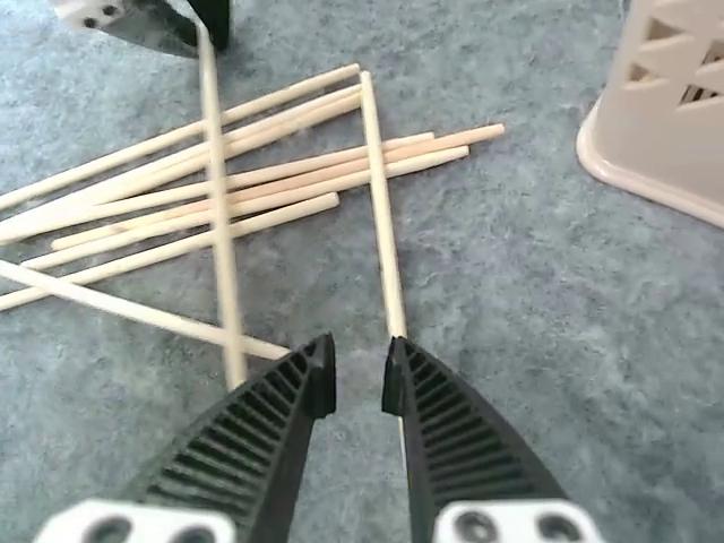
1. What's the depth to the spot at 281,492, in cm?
9.0cm.
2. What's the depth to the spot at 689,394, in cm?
15.8cm.
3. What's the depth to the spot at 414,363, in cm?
12.4cm.
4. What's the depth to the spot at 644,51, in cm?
13.1cm.
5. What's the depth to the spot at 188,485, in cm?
8.4cm.
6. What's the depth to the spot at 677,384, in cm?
15.9cm.
